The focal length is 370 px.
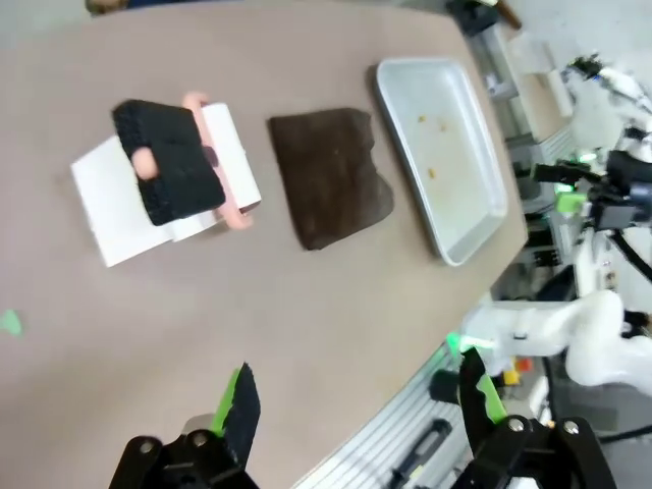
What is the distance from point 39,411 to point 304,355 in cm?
30.0

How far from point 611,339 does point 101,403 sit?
826 mm

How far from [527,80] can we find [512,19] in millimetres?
1632

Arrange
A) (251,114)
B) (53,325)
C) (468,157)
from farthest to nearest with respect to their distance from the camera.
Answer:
(468,157), (251,114), (53,325)

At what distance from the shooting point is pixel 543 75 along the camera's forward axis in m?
1.767

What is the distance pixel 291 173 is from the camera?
425 millimetres

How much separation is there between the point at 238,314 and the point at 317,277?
111 millimetres

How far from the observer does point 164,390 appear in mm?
322

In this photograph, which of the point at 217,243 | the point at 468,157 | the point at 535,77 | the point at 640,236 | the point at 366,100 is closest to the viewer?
the point at 217,243

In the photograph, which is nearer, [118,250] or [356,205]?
[118,250]

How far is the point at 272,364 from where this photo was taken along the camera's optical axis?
39.9cm

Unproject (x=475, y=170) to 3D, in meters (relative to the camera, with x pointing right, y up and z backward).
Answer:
(0.307, 0.163, -0.707)

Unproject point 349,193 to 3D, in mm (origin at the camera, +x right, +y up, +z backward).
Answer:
(31, 73, -471)

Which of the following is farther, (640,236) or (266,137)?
(640,236)

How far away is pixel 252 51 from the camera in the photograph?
1.341 ft

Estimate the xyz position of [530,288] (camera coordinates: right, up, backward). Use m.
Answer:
(1.273, -0.242, -2.060)

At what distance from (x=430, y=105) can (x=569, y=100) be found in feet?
6.381

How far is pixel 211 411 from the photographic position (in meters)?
0.349

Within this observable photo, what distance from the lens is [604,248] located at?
7.001ft

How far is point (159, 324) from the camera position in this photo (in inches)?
12.82

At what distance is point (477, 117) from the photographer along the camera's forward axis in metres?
0.709

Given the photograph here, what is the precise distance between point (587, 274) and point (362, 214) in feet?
6.296

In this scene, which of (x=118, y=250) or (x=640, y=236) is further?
(x=640, y=236)
